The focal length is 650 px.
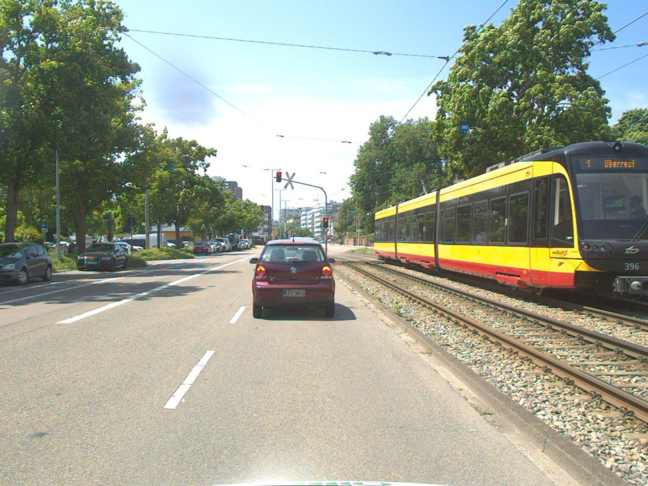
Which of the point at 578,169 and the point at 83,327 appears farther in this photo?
the point at 578,169

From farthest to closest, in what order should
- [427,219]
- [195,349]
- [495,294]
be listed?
1. [427,219]
2. [495,294]
3. [195,349]

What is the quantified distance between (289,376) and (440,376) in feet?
5.55

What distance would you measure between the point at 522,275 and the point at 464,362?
32.1 ft

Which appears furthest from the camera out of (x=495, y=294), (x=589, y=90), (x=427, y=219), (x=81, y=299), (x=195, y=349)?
(x=589, y=90)

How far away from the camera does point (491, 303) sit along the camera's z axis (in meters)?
15.7

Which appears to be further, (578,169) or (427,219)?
(427,219)

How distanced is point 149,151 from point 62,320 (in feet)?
98.1

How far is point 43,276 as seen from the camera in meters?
25.5

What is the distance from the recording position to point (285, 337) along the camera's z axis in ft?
32.7

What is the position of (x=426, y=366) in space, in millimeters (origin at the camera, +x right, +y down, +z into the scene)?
(1222, 1410, 7880)

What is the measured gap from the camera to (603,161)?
1401 cm

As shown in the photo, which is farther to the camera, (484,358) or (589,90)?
(589,90)

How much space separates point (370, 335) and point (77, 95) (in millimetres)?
24033

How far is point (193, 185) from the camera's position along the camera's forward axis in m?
70.1

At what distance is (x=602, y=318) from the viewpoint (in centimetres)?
1291

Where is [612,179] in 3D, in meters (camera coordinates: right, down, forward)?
(6.79, -1.42, 15.58)

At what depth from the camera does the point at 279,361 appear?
8088 mm

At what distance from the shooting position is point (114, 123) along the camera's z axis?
33.2m

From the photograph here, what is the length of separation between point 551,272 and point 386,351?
293 inches

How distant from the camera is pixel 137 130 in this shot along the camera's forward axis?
37.4 meters

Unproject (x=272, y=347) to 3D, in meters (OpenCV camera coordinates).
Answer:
(-0.71, 1.37, 8.99)

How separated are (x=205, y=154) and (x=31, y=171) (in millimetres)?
40535
